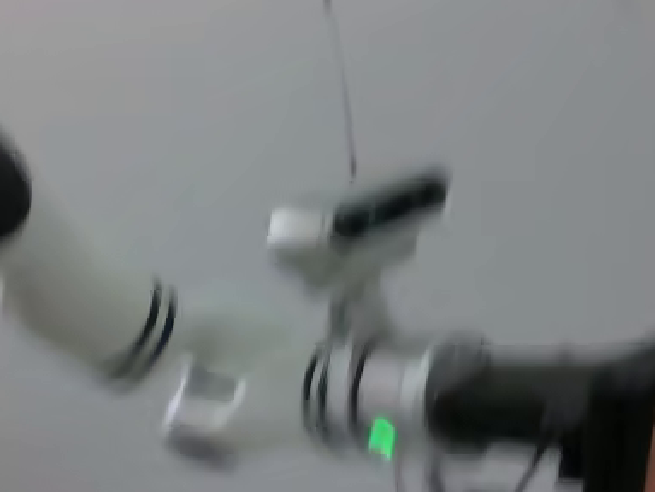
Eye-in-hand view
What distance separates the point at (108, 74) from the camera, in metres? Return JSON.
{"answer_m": 0.818}
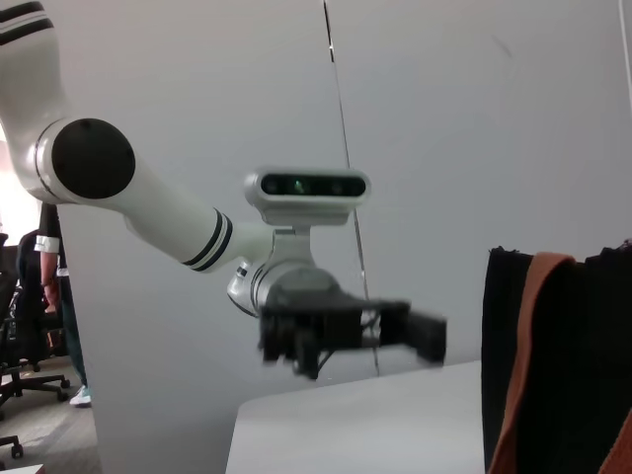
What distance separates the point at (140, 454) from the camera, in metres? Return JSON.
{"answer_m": 0.824}
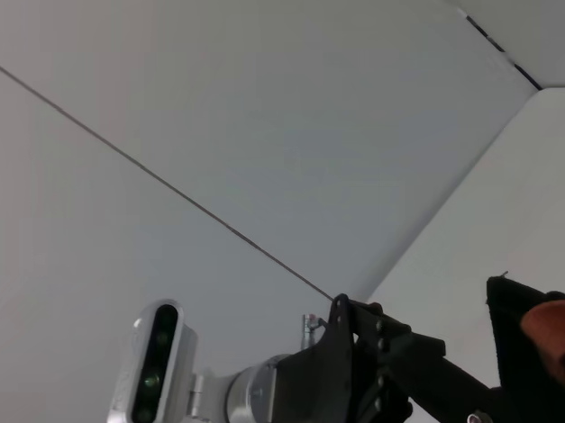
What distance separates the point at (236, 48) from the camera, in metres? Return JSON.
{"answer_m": 0.670}
